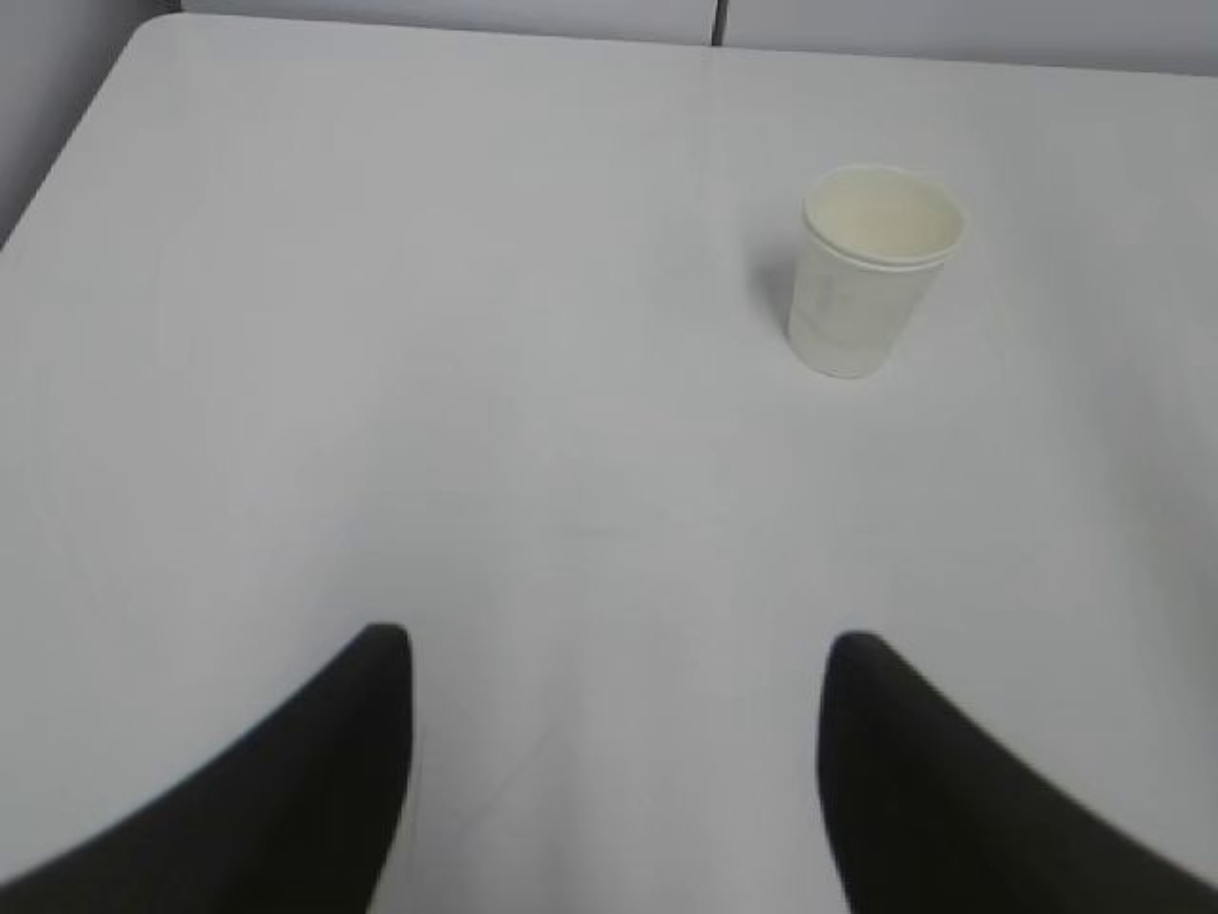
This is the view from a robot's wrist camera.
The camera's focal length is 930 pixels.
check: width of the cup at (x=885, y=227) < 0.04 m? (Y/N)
N.
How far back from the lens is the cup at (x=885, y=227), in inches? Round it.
About 18 in.
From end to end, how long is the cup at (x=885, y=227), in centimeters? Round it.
Around 10 cm long.
